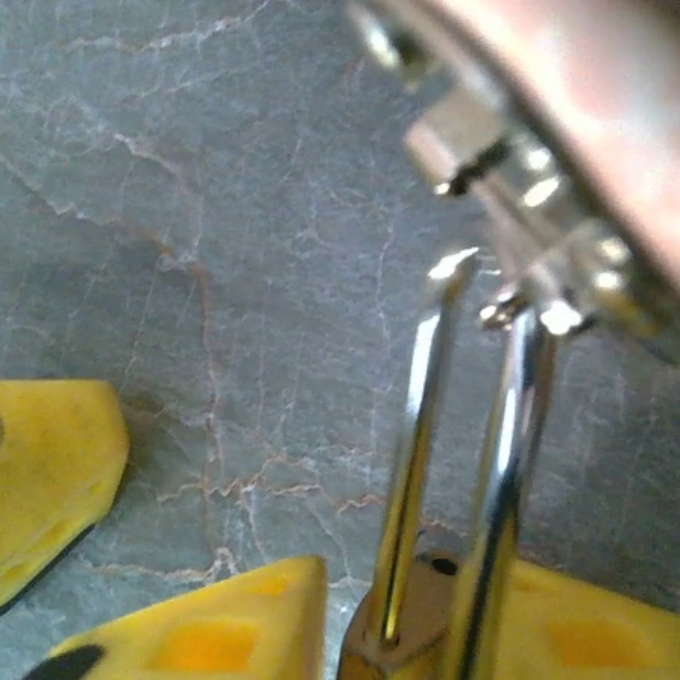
Work out how far the gripper fingertips are from the padlock @ (401, 645).
Options: 4.3 cm | 1.2 cm | 2.3 cm | 8.1 cm

1.2 cm

